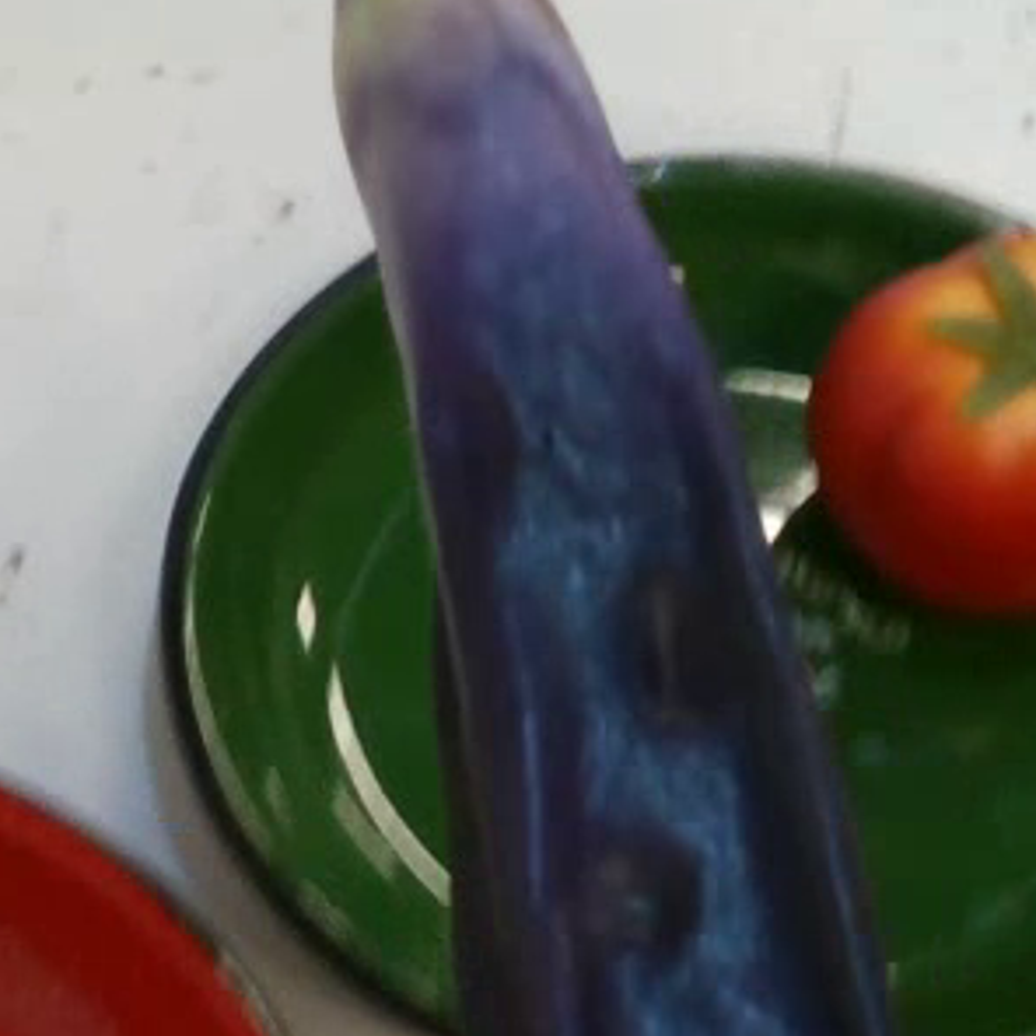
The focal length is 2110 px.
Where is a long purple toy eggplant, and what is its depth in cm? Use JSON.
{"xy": [680, 971], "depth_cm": 16.3}
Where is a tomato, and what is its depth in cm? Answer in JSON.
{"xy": [1013, 428], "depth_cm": 39.1}
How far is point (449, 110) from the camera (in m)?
0.19
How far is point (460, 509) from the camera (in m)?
0.18
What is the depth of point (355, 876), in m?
0.41
